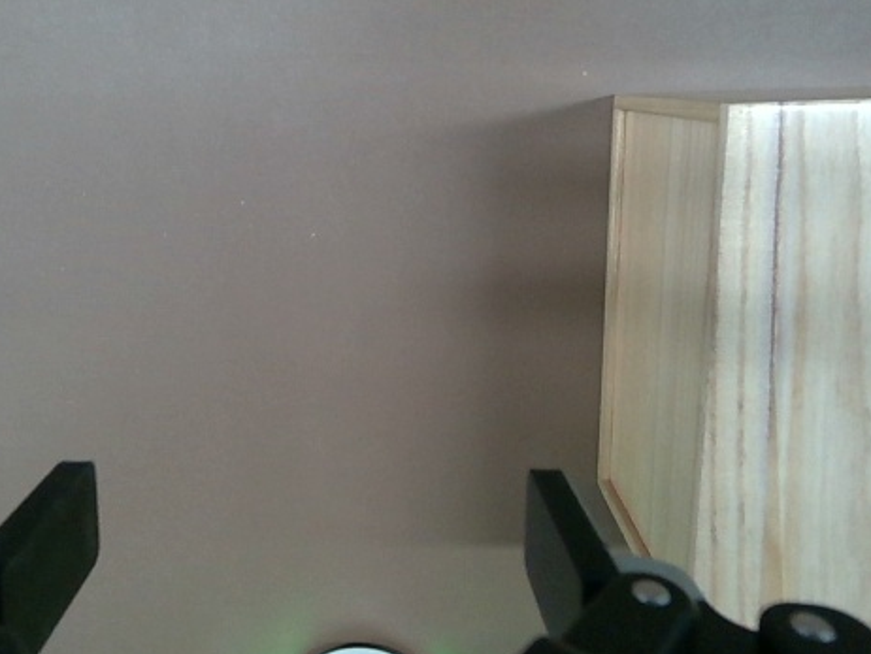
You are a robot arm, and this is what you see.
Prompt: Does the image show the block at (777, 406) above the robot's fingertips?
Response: yes

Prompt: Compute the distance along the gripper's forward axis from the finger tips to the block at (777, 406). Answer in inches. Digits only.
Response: 9.8

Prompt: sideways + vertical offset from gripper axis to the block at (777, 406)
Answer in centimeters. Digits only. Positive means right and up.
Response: 25.1, -5.9

